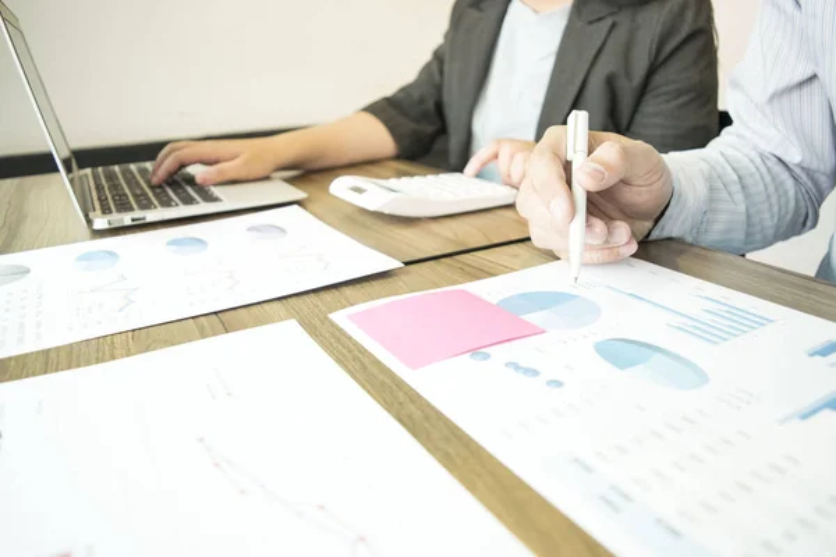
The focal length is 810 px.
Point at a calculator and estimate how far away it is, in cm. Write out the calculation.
Location: (422, 194)
Opposite edges: (330, 191), (516, 195)
Span in the image = √((516 − 330)² + (195 − 191)²) = 186 px
True span ≈ 15.4 cm
Depth = focal length × true span / span in the image = 810 × 15.4 / 186 = 67.1 cm
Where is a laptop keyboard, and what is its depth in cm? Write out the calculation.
Location: (144, 194)
Opposite edges: (94, 187), (222, 199)
Span in the image = √((222 − 94)² + (199 − 187)²) = 129 px
True span ≈ 12.0 cm
Depth = focal length × true span / span in the image = 810 × 12.0 / 129 = 75.3 cm
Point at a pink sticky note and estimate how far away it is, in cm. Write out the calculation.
Location: (439, 326)
Opposite edges: (354, 323), (539, 327)
Span in the image = √((539 − 354)² + (327 − 323)²) = 185 px
True span ≈ 10.4 cm
Depth = focal length × true span / span in the image = 810 × 10.4 / 185 = 45.5 cm
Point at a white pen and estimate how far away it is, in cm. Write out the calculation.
Location: (577, 192)
Opposite edges: (576, 283), (578, 110)
Span in the image = √((578 − 576)² + (283 − 110)²) = 173 px
True span ≈ 10.6 cm
Depth = focal length × true span / span in the image = 810 × 10.6 / 173 = 49.6 cm
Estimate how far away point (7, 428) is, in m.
0.380
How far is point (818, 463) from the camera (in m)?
0.344
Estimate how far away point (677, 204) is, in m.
0.575
